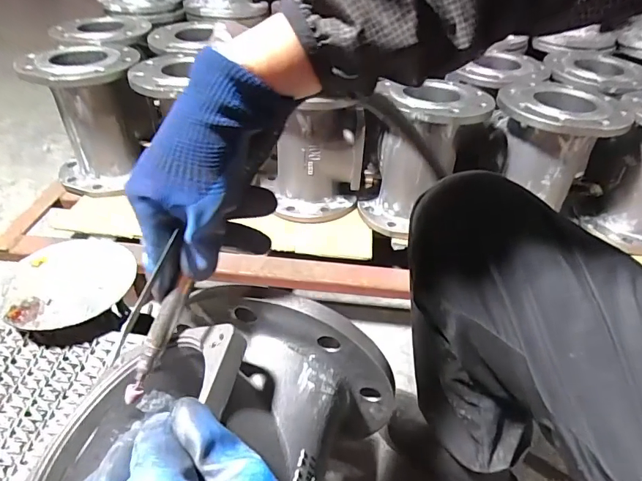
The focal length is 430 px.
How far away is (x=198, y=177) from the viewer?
257 mm

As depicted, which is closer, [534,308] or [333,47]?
[333,47]

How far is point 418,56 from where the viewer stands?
0.254 metres

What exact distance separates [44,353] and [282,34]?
50.0 cm

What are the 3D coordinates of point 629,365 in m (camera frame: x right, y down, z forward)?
(0.238, 0.097, 0.329)

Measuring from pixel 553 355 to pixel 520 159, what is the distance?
519 mm

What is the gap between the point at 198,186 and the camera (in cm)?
25.8

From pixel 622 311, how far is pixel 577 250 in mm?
58

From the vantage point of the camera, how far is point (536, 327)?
14.22 inches

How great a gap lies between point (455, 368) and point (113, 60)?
80.1cm

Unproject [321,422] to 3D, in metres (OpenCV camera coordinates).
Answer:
(0.000, 0.138, 0.326)

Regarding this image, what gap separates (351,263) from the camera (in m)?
0.786

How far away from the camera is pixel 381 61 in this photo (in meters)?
0.245

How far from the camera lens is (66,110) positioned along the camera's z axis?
815 millimetres

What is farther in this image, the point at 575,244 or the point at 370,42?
the point at 575,244

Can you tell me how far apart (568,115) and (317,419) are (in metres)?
0.643

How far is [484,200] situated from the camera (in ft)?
1.365

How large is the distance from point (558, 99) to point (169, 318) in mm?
746

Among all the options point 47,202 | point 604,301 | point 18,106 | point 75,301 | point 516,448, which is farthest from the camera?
point 18,106

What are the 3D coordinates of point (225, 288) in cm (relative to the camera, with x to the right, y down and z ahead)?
(-7.4, 3.7, 33.3)

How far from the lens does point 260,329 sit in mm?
341

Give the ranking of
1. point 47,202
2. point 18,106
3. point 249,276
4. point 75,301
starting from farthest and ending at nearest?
1. point 18,106
2. point 47,202
3. point 249,276
4. point 75,301

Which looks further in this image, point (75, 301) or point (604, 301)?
point (75, 301)
